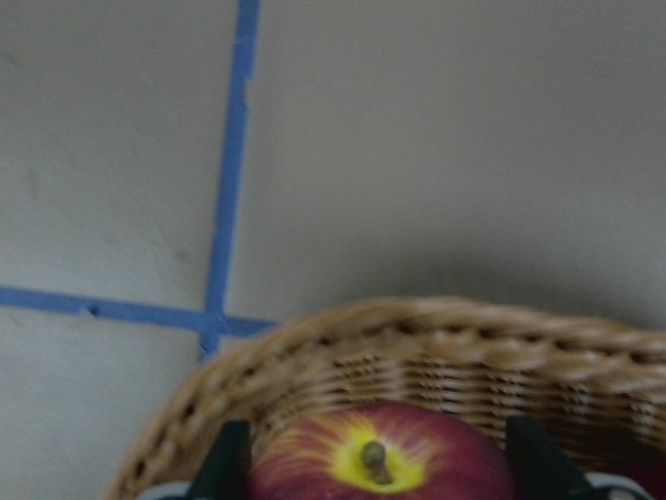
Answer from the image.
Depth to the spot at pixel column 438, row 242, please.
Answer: 24.2 cm.
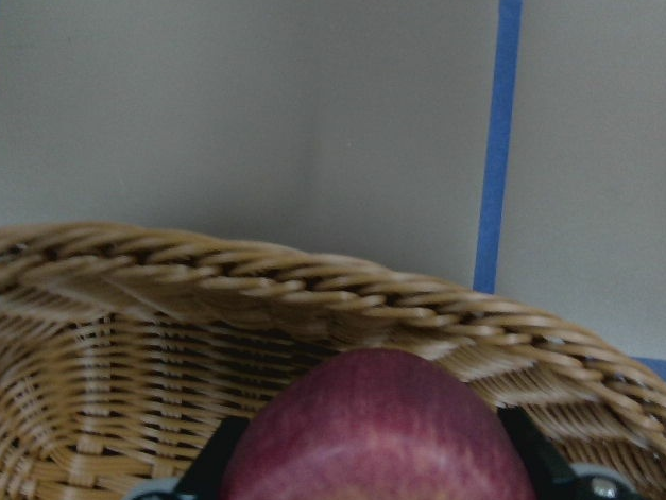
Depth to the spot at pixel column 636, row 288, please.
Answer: 22.1 cm.
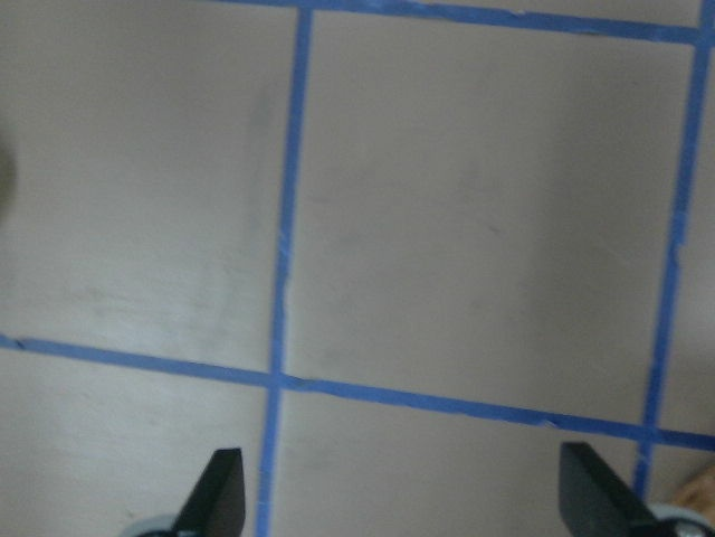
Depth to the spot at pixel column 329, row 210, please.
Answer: 32.0 cm.
